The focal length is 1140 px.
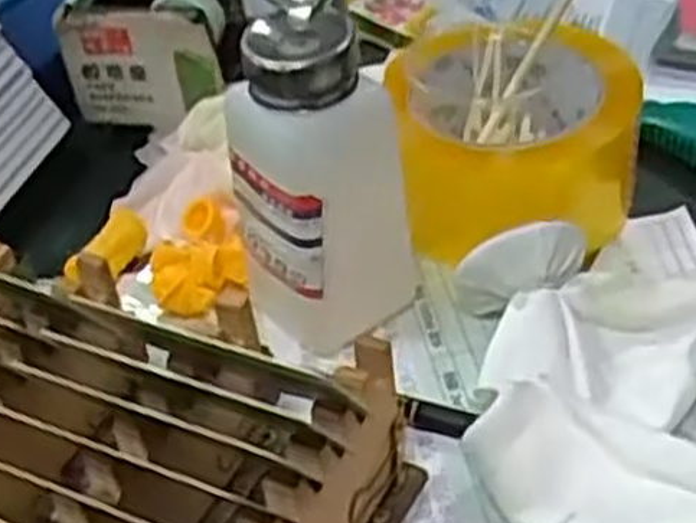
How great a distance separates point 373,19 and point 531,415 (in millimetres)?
312

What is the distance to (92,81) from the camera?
1.765 feet

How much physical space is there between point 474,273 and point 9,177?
0.229 meters

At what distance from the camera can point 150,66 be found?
525 mm

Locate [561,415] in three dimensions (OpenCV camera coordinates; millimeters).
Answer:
(70, 51, 377)

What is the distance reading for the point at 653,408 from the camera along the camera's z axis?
39.6 centimetres

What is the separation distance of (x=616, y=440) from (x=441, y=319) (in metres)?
0.101

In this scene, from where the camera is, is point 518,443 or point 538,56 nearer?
point 518,443

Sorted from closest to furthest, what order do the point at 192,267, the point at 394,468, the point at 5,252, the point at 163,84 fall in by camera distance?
1. the point at 394,468
2. the point at 5,252
3. the point at 192,267
4. the point at 163,84

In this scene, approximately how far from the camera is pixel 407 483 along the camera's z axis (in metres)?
0.371

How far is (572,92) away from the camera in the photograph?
509 millimetres

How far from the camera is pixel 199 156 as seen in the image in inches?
20.91

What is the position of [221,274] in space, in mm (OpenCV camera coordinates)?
(-53, 5, 476)

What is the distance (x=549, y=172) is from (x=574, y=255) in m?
0.036

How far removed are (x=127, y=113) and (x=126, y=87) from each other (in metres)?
0.015

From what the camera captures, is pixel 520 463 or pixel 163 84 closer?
pixel 520 463

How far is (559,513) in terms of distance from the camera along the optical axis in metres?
0.372

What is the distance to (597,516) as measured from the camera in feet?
1.206

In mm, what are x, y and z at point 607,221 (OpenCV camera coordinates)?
(116, -18, 516)

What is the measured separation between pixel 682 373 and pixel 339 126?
14.7cm

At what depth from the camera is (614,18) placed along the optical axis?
0.615m

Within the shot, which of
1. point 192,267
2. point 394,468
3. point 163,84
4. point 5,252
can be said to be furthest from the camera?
point 163,84
